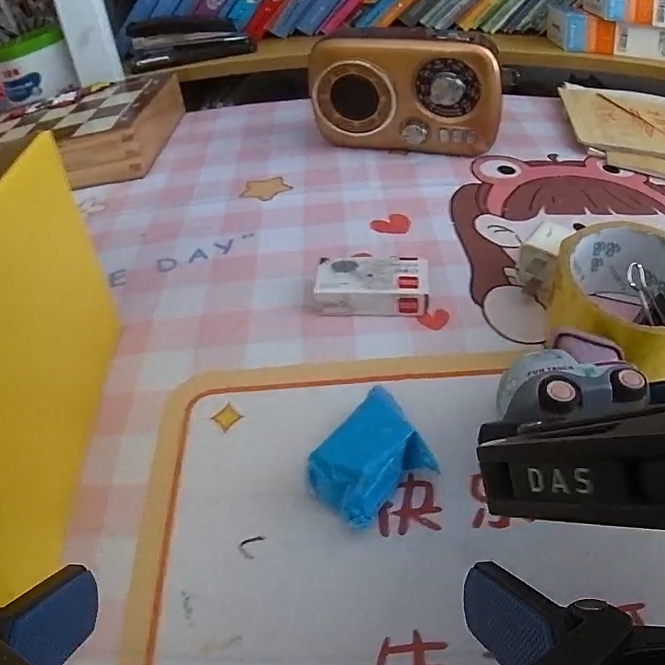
Comparing the brown radio and the box @ (351, 286), the physically smaller object is the box.
Pushing the yellow tape roll to the brown radio moves it, in depth from the camera, farther
direction to move the yellow tape roll to reach the brown radio, left or right: left
Relative to the box @ (351, 286), the yellow tape roll @ (581, 296) is, in the camera's directions, 9 cm right, 1 cm down and 6 cm back.
The way the brown radio must go, vertically in the frame, to land at the box @ (351, 286) is down.
